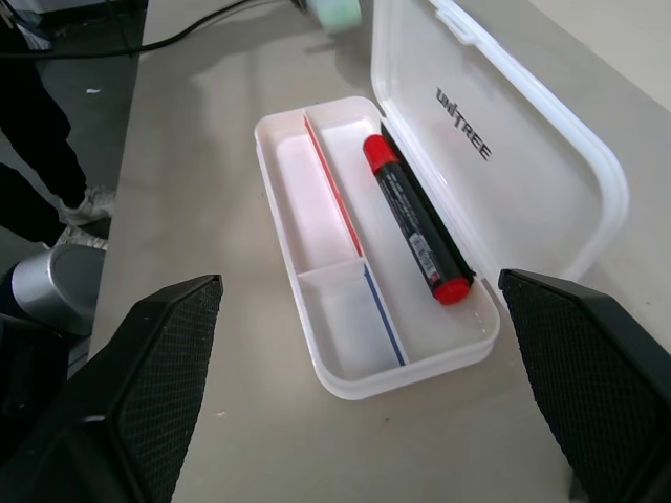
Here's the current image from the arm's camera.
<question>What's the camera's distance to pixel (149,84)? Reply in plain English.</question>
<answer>Roughly 35.2 centimetres.</answer>
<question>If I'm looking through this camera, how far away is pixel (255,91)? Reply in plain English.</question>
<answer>Maybe 33.3 centimetres.</answer>
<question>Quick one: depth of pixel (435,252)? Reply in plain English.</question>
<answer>It's 19.9 centimetres away.</answer>
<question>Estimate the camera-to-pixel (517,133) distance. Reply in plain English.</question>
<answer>The camera is 14.9 centimetres from pixel (517,133).</answer>
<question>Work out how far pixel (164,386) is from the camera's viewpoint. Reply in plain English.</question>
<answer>6.6 centimetres.</answer>
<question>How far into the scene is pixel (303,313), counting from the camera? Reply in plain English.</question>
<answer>Looks like 19.6 centimetres.</answer>
